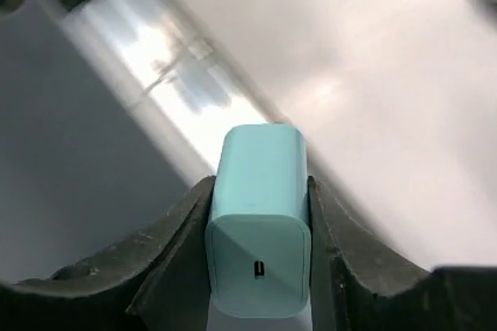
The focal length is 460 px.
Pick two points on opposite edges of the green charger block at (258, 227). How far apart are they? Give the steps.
Real size ≈ 5.7 cm
Edge pixels: (258, 125), (258, 317)
Apparent size = 317 − 125 = 192 px
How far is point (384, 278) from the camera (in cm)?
7.3
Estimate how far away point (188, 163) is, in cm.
41.0
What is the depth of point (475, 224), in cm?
33.0
